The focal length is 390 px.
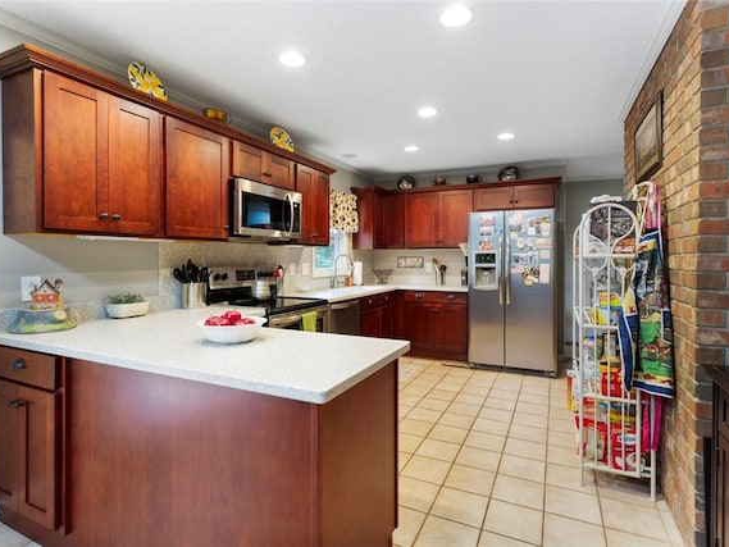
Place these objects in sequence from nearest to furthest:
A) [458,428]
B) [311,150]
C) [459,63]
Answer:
[459,63]
[458,428]
[311,150]

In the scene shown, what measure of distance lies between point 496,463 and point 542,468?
0.90ft

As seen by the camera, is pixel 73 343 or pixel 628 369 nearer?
pixel 73 343

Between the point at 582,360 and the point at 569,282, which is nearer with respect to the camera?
the point at 582,360

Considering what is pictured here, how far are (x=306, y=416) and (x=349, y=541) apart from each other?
1.73 ft

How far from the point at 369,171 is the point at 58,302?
13.5 feet

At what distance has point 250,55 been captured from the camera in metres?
2.31

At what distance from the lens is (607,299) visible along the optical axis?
2.19m

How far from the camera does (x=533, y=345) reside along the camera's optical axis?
4307 millimetres

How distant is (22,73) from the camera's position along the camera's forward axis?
6.04 feet

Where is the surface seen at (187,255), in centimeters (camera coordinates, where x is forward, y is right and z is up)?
(293, -131, 13)

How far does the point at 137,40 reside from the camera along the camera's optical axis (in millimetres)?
2168

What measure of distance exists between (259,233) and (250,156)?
0.59 meters

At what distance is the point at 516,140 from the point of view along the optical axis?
3.91 metres

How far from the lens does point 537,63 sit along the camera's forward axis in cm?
235

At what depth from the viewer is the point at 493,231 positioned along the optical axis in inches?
174

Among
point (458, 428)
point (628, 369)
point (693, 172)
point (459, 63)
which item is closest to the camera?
point (693, 172)

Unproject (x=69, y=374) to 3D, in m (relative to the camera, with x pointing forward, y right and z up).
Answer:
(1.66, -1.23, -0.42)

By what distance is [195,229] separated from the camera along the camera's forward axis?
8.43 feet

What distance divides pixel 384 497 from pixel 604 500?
1343 millimetres

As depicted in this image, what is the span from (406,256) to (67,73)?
14.6 feet

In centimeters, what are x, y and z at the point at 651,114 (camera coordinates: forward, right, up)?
(226, 170, 94)
